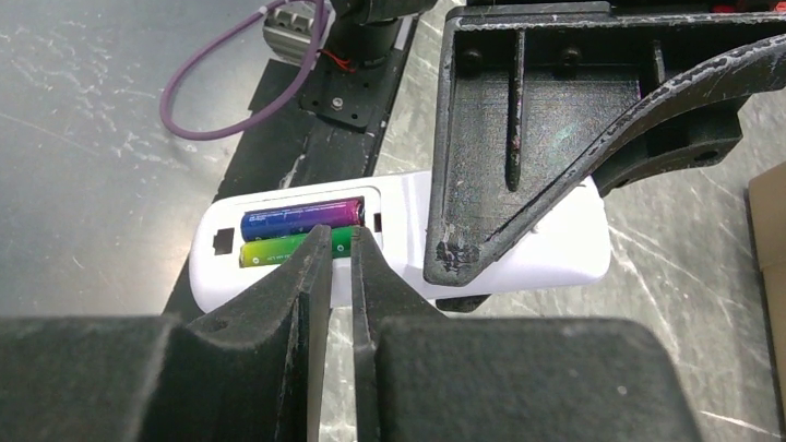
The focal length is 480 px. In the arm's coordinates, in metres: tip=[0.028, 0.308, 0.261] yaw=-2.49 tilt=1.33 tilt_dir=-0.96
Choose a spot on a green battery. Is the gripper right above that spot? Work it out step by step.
Green battery: at (263, 251)
Going straight down, the gripper lands at: (298, 341)
Error right in the picture ≈ -0.024 m
Error up in the picture ≈ 0.000 m
Picture right, in the arm's axes = (cos(yaw), sin(yaw)) = (cos(-2.49), sin(-2.49)) = (-0.795, -0.606)
Picture up, in the arm's axes = (-sin(yaw), cos(yaw)) = (0.606, -0.795)
Move = error right × picture right + error up × picture up = -0.024 × (-0.795, -0.606) + 0.000 × (0.606, -0.795) = (0.019, 0.015) m
New position = tip + move = (0.028, 0.308) + (0.019, 0.015) = (0.047, 0.323) m
Length of the move = √(0.019² + 0.015²) = 0.024 m
Lined up (within 0.02 m)? 0.024 ≥ 0.02, so no
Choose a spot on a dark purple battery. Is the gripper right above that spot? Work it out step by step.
Dark purple battery: at (276, 223)
Going straight down, the gripper lands at: (298, 341)
Error right in the picture ≈ -0.021 m
Error up in the picture ≈ 0.009 m
Picture right, in the arm's axes = (cos(yaw), sin(yaw)) = (cos(-2.49), sin(-2.49)) = (-0.795, -0.606)
Picture up, in the arm's axes = (-sin(yaw), cos(yaw)) = (0.606, -0.795)
Move = error right × picture right + error up × picture up = -0.021 × (-0.795, -0.606) + 0.009 × (0.606, -0.795) = (0.022, 0.006) m
New position = tip + move = (0.028, 0.308) + (0.022, 0.006) = (0.050, 0.314) m
Length of the move = √(0.022² + 0.006²) = 0.023 m
Lined up (within 0.02 m)? 0.023 ≥ 0.02, so no
